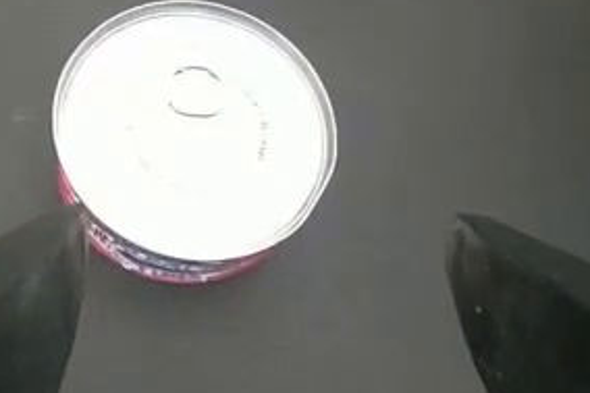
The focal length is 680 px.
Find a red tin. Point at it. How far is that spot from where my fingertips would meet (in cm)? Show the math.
Where the fingertips would meet: pixel (277, 235), depth ≈ 10.9 cm
Red tin: pixel (192, 140), depth ≈ 19.9 cm
Forward = object depth - fingertip depth = 19.9 - 10.9 = 9.0 cm
Right of the fingertips ≈ -1.6 cm
Down from the fingertips ≈ -1.3 cm
Total distance = √(forward² + right² + down²) = √(9.0² + (-1.6)² + (-1.3)²) = 9.2 cm
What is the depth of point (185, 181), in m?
0.192
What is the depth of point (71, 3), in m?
0.250
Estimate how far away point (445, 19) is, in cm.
28.4
